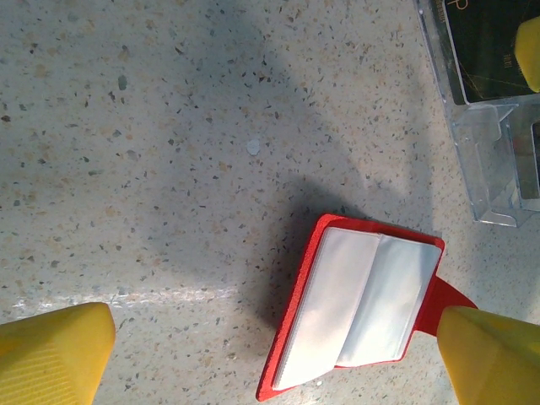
1. Depth reading at the spot at pixel [428, 83]?
A) 0.11 meters
B) 0.41 meters
C) 0.21 meters
C
2. What's the as-the-crow-flies distance from the card holder located at [359, 308] to the worktop located at [152, 126]?
A) 0.05 meters
B) 0.10 meters
C) 0.31 meters
D) 0.17 meters
D
3. For this image, determine the depth of the card holder located at [359, 308].
A) 0.22 meters
B) 0.11 meters
C) 0.06 meters
A
4. Work out which of the worktop located at [152, 126] and the spot at pixel [338, 121] is closer to the camera.
A) the spot at pixel [338, 121]
B) the worktop located at [152, 126]
B
5. What distance is the spot at pixel [483, 139] from the camera at?
A) 0.24 meters
B) 0.51 meters
A
